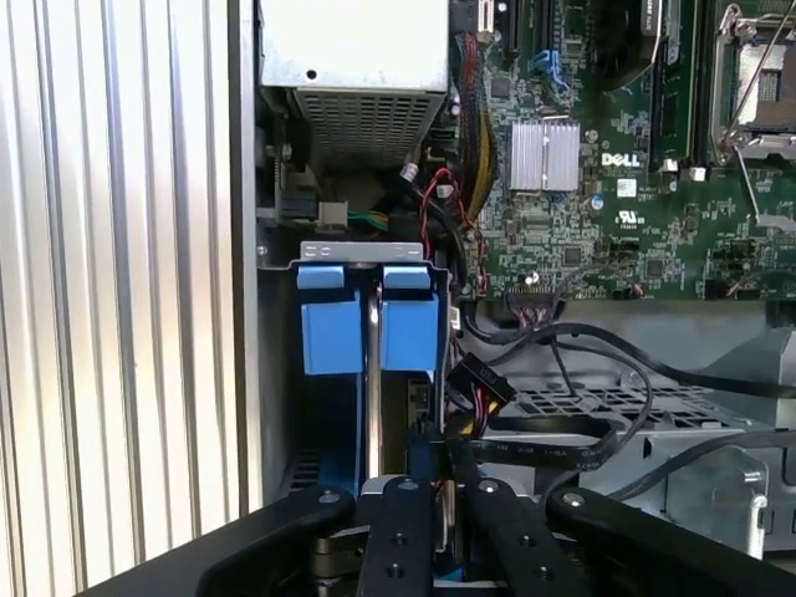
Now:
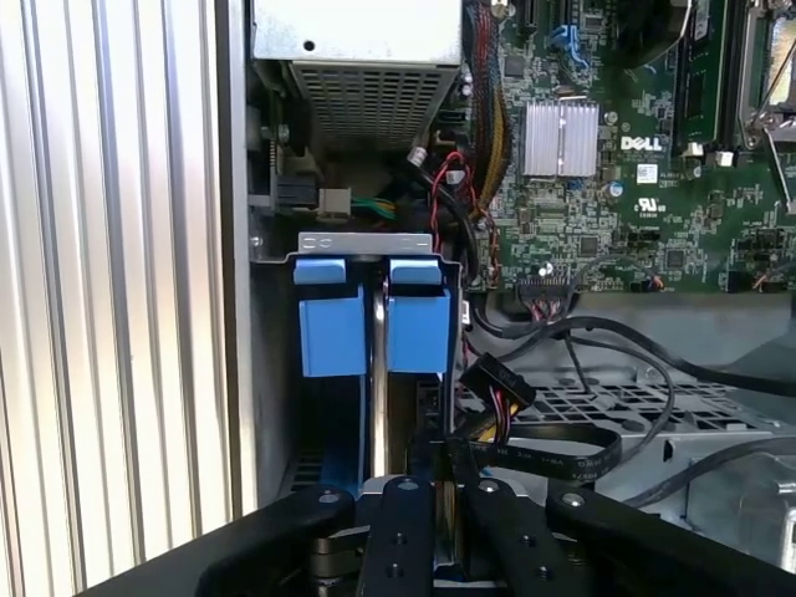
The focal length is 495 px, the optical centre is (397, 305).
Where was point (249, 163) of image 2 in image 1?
[257, 179]
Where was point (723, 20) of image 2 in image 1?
[692, 46]
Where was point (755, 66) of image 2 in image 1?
[725, 88]
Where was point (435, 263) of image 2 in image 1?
[425, 269]
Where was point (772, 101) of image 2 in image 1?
[741, 120]
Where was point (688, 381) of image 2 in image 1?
[669, 384]
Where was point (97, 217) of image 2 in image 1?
[104, 229]
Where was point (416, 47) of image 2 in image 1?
[407, 76]
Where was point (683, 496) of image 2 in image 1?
[662, 491]
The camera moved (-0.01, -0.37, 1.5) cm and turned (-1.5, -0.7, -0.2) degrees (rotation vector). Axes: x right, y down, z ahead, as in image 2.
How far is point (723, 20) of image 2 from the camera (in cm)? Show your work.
Same point in image 1: (692, 46)
Lens distortion: small
With the camera's turn undone = (692, 46) rotated by (1.5, 0.7, 0.2) degrees = (706, 28)
Disparity in x = 706 - 723 = -17 px
Pixels from centre = 706 - 397 = 309 px
Depth = (focal length * move right - pixels from centre * move ahead) / disparity = (495 * (-0.01) - 309 * 1.5) / (-17) = (-4.95 - 463.5) / (-17) = -468.45 / (-17) = 27.6 cm
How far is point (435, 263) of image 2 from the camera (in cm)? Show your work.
Same point in image 1: (425, 269)
Lens distortion: small
With the camera's turn undone = (425, 269) rotated by (1.5, 0.7, 0.2) degrees = (431, 256)
Disparity in y = 256 - 263 = -7 px, too small to triangulate
Depth by eye ~ 16.5 cm
